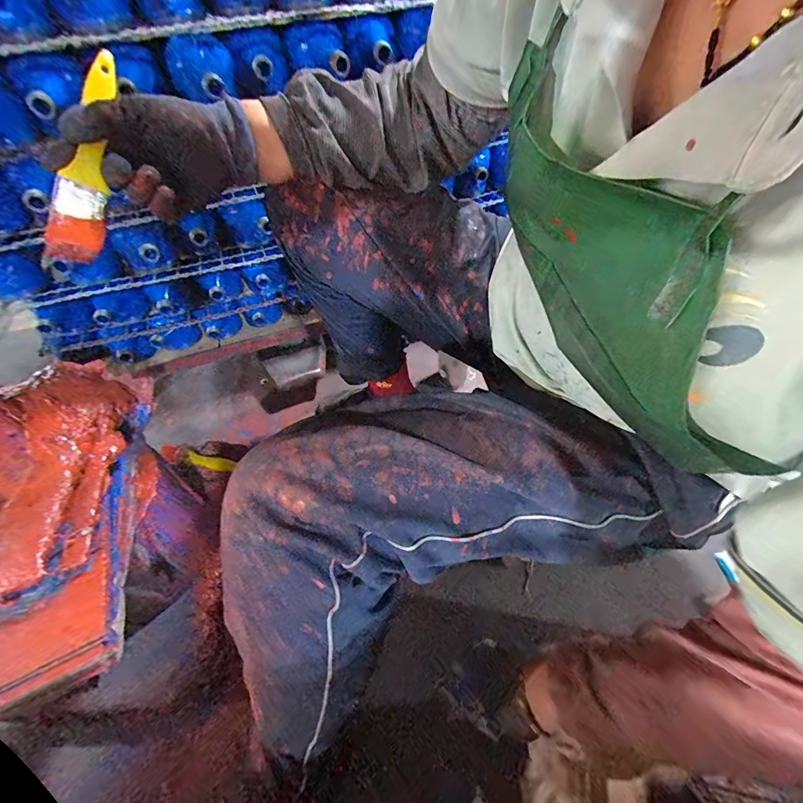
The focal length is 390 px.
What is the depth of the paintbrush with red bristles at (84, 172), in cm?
33.7
